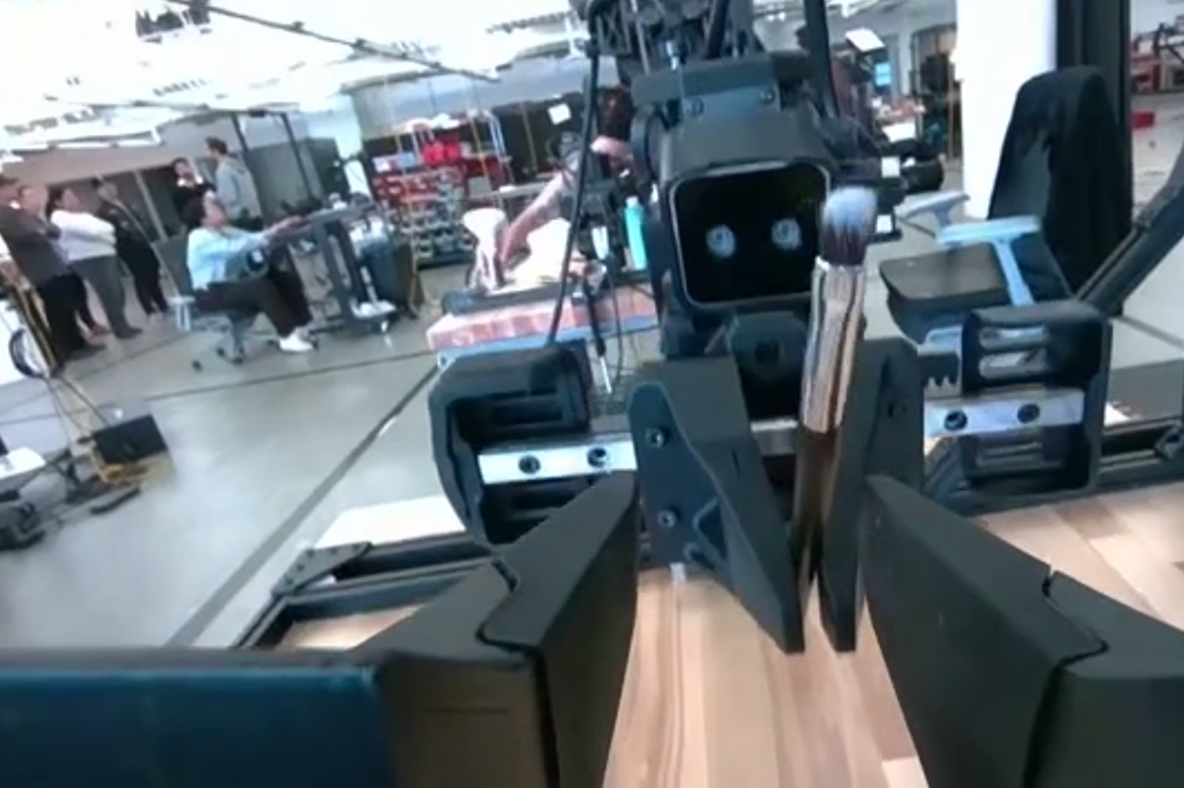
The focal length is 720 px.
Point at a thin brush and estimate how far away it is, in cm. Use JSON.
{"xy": [823, 402], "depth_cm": 14.3}
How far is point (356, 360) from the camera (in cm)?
486.7
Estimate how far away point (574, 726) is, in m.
0.067
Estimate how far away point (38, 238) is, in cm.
423.0
